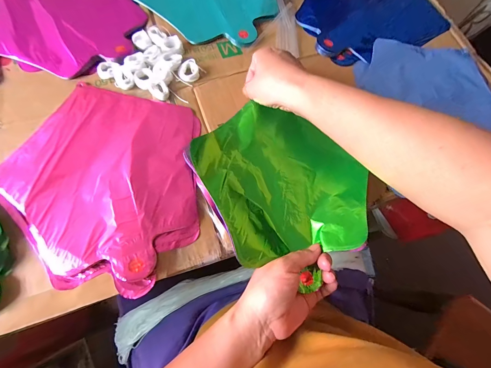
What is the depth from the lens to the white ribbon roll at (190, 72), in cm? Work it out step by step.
Edge pixels: (190, 58), (190, 83)
Actual size across the view ≈ 3.5 cm
Apparent size = 83 − 58 = 25 px
Focal length ≈ 260 px
Depth = focal length × actual size ÷ apparent size = 260 × 3.5 ÷ 25 = 36.4 cm
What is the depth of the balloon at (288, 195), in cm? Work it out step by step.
Edge pixels: (193, 172), (369, 173)
Actual size across the view ≈ 22.1 cm
Apparent size = √((369 − 193)² + (173 − 172)²) = 176 px
Depth = focal length × actual size ÷ apparent size = 260 × 22.1 ÷ 176 = 32.6 cm
